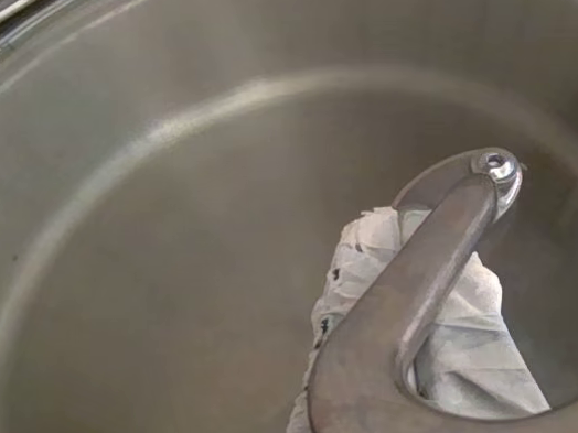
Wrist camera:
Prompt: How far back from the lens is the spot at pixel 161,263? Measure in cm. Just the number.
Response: 37.3

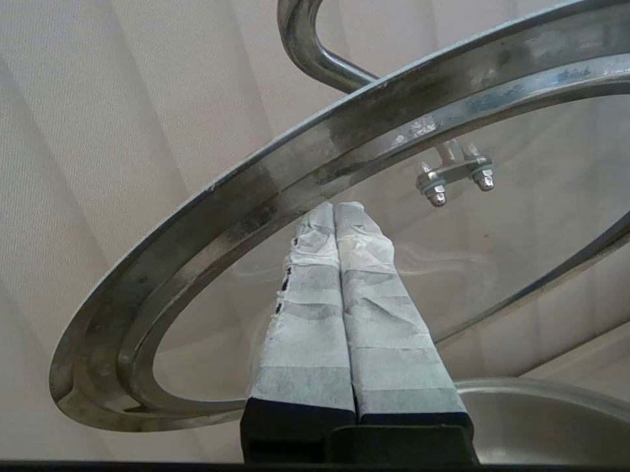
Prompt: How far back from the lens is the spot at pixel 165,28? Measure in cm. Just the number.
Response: 27.6

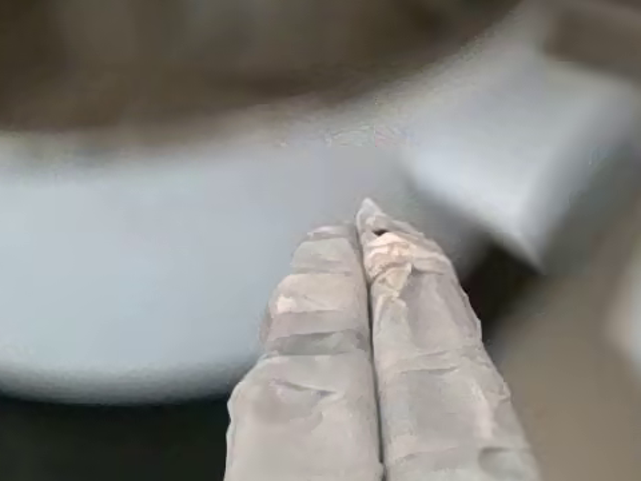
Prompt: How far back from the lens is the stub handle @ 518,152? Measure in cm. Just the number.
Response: 25.3

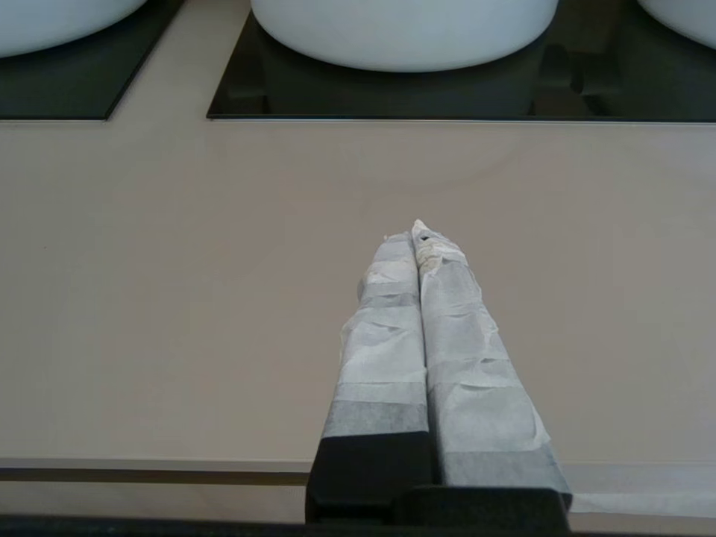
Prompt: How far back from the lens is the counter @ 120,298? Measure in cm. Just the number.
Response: 29.0

